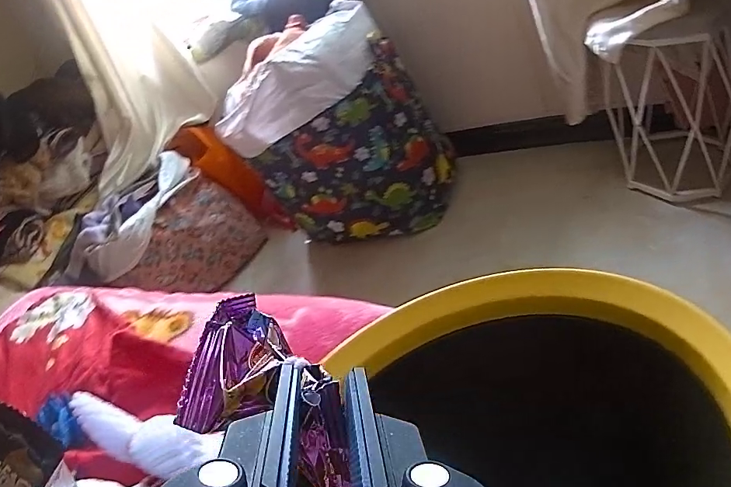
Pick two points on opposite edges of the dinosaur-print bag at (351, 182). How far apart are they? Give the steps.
True size ≈ 49.4 cm
Edge pixels: (304, 231), (423, 108)
Apparent size = √((423 − 304)² + (231 − 108)²) = 171 px
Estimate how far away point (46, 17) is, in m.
1.752
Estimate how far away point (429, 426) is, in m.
0.292
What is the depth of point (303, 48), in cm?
107.9
